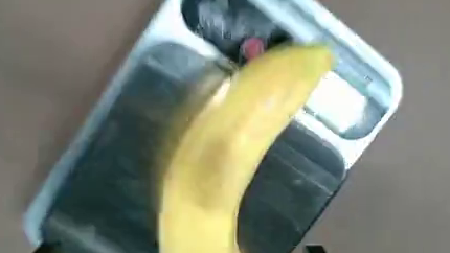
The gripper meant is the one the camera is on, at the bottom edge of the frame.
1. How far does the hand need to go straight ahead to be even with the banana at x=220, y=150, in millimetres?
47 millimetres.
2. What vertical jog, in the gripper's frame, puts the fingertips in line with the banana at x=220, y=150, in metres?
Up by 0.030 metres.
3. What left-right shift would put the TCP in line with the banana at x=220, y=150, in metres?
Right by 0.014 metres.
